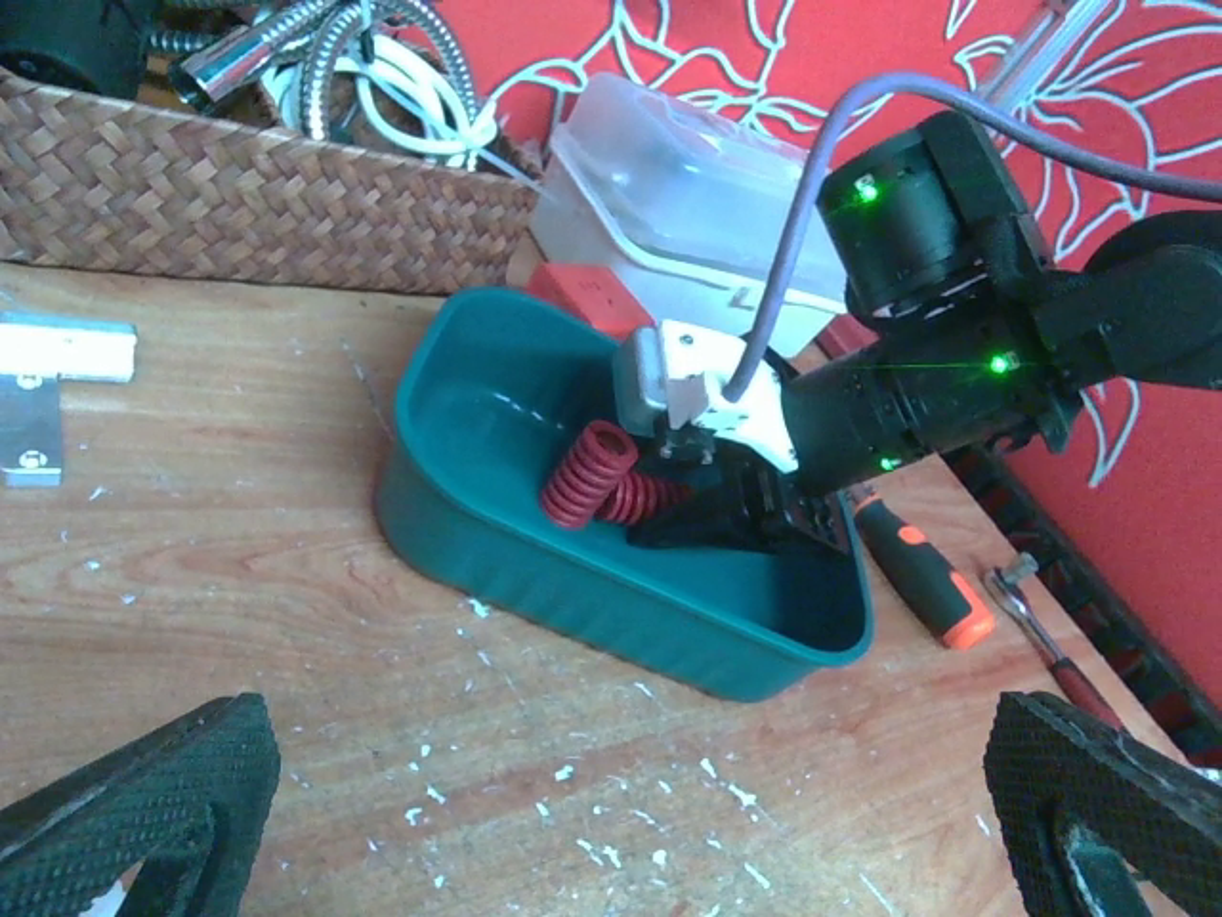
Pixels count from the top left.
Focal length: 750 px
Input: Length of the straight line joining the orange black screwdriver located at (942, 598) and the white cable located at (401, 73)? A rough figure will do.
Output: around 0.46 meters
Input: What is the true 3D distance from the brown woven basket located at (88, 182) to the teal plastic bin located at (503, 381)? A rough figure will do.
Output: around 0.20 meters
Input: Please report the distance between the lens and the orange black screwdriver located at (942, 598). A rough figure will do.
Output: around 0.49 meters
